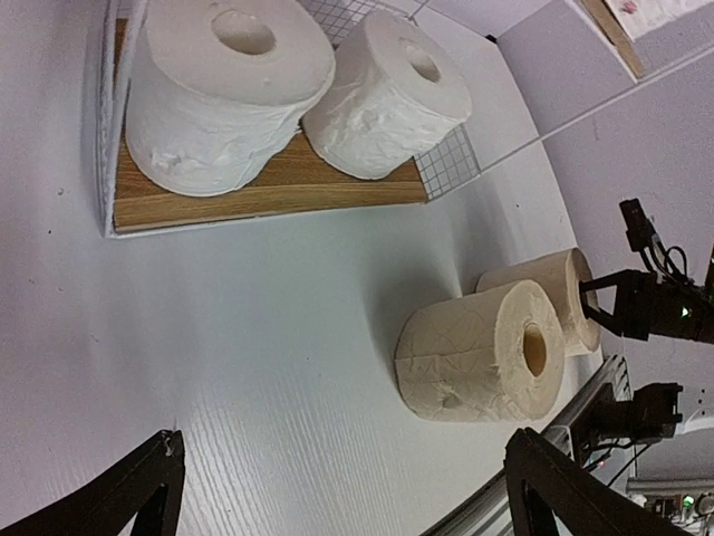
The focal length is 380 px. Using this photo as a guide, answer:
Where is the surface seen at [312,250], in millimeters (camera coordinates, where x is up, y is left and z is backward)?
(9, 26, -299)

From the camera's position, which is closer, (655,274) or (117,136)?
(117,136)

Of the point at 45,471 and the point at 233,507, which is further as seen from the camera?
the point at 233,507

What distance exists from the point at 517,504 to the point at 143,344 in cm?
21.5

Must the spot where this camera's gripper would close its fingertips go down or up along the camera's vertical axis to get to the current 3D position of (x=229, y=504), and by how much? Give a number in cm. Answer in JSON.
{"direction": "down", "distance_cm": 10.8}

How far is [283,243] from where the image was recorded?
286mm

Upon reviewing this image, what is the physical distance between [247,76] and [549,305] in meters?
0.281

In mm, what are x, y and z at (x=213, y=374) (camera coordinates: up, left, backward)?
(-74, 86, -231)

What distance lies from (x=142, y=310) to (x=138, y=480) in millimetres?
168

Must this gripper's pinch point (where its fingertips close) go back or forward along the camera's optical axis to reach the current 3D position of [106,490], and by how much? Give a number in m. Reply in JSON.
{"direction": "back", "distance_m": 0.035}

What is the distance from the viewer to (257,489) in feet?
0.730

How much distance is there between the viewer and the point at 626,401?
1.507 ft

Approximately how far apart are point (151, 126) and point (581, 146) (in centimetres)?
75.4

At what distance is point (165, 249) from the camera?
9.19 inches

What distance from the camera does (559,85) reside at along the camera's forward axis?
0.647m

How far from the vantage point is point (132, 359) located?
203 mm

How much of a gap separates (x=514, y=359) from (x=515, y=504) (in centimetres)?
17.3

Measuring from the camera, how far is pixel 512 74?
28.62 inches

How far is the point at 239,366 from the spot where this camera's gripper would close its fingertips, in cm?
16.6

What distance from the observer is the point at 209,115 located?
16.3cm

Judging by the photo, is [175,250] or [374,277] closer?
[175,250]

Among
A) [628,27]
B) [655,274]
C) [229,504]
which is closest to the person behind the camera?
[628,27]

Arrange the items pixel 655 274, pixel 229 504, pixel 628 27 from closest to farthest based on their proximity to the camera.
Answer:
pixel 628 27, pixel 229 504, pixel 655 274

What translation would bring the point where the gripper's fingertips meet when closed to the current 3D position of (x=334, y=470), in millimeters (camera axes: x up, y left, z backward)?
(-105, 9, -164)

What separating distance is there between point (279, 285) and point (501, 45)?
80.0cm

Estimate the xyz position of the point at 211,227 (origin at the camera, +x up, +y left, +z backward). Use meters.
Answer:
(0.024, 0.095, -0.257)

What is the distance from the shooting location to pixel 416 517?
28.5 centimetres
